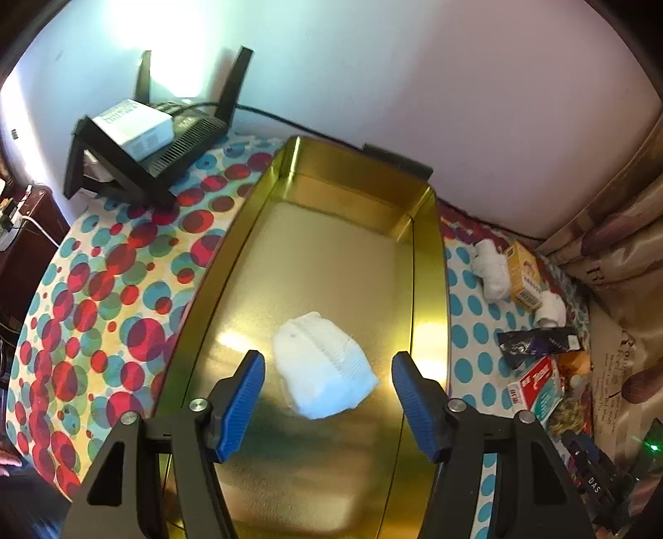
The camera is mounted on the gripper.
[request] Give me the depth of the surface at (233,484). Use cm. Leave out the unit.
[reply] 11.7
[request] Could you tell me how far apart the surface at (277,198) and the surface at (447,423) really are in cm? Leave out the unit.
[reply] 22.4
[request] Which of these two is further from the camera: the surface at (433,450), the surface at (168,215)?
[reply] surface at (168,215)
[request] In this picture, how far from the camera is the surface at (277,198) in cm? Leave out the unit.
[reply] 23.0
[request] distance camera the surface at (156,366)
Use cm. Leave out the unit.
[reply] 14.0
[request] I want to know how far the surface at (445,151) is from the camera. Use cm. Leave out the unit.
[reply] 27.4
